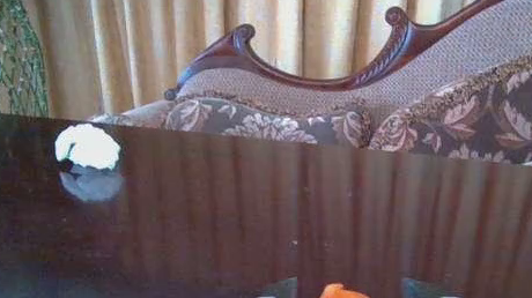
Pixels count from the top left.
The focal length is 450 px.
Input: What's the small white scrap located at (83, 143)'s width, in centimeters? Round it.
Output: 4 cm
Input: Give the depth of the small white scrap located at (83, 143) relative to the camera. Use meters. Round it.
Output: 0.42 m
